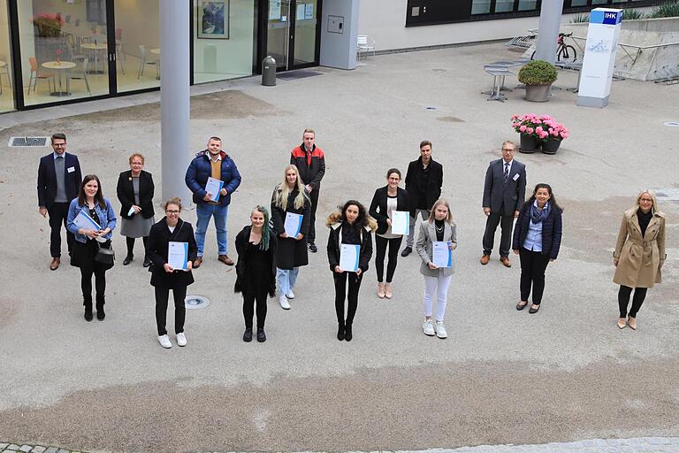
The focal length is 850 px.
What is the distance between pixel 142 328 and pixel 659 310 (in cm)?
638

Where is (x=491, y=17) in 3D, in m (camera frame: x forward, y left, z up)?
(33.22, -5.94, 8.19)

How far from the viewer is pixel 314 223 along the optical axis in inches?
484

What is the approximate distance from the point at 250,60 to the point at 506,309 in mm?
15739

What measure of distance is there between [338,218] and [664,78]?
2159 centimetres

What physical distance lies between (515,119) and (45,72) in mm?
10615

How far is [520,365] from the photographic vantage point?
924 cm

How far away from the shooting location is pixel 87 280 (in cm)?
951

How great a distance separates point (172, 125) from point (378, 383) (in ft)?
20.9

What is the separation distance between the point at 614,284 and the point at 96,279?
671 centimetres

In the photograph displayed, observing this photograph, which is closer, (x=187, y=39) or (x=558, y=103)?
(x=187, y=39)

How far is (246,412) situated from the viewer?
8031mm

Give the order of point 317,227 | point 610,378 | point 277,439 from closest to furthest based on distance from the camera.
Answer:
point 277,439 < point 610,378 < point 317,227

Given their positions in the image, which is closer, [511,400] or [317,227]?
[511,400]

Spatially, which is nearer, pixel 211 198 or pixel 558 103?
pixel 211 198

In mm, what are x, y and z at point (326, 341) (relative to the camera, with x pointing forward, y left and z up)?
(9523, 144, -1295)

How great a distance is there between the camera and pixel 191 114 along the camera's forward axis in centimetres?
1936

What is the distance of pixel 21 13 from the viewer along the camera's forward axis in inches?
728

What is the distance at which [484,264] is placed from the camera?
1201 cm

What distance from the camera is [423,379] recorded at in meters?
8.84

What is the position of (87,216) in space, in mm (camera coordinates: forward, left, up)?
(9383, 2792, 112)

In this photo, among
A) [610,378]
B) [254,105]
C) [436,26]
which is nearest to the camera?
[610,378]

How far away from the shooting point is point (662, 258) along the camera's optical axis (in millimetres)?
9922
